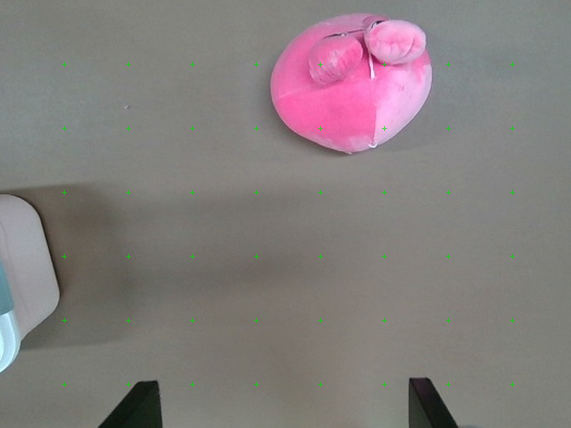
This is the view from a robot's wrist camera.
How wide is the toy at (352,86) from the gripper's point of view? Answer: 7.2in
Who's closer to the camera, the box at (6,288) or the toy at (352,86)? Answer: the toy
